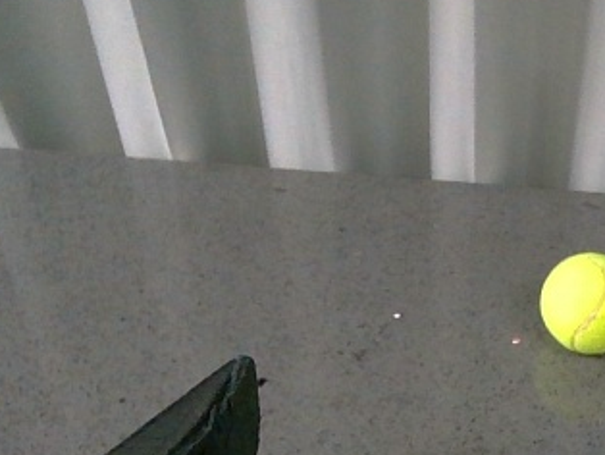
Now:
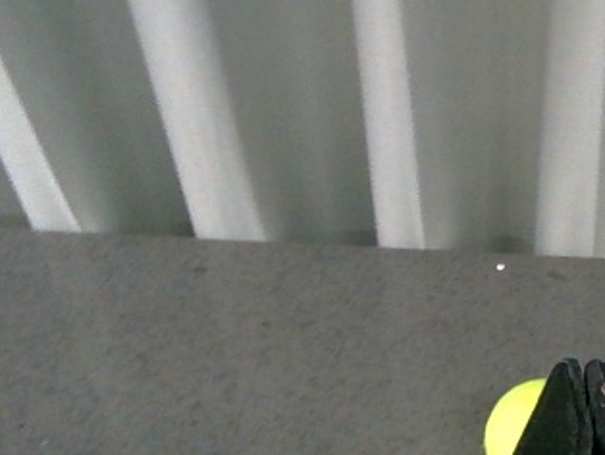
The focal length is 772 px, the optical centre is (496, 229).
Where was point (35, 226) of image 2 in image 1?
[132, 154]
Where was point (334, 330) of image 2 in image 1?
[400, 236]
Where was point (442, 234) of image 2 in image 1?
[490, 169]
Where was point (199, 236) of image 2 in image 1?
[275, 166]
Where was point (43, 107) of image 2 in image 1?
[156, 41]
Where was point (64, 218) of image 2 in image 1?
[160, 146]
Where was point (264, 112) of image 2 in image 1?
[345, 53]
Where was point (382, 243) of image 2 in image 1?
[436, 177]
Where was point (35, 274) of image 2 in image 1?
[136, 189]
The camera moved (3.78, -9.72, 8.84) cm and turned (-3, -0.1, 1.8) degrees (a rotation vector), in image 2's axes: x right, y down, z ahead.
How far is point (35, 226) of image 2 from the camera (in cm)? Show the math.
Match in image 1: (132, 154)
Lens distortion: small
With the camera's turn undone = (132, 154) rotated by (3, 0.1, -1.8) degrees = (129, 125)
Parallax in y = 125 − 226 = -101 px
Pixels from centre = 125 − 229 = -104 px
Depth = (focal length × move down − pixels from centre × move ahead) / parallax = (772 × (-9.72) − (-104) × 8.84) / (-101) = (-7503.84 − (-919.36)) / (-101) = -6584.48 / (-101) = 65.2 cm
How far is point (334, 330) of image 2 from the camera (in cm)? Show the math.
Match in image 1: (400, 236)
Lens distortion: small
With the camera's turn undone = (400, 236) rotated by (3, 0.1, -1.8) degrees = (401, 199)
Parallax in y = 199 − 330 = -131 px
Pixels from centre = 199 − 229 = -30 px
Depth = (focal length × move down − pixels from centre × move ahead) / parallax = (772 × (-9.72) − (-30) × 8.84) / (-131) = (-7503.84 − (-265.2)) / (-131) = -7238.64 / (-131) = 55.3 cm
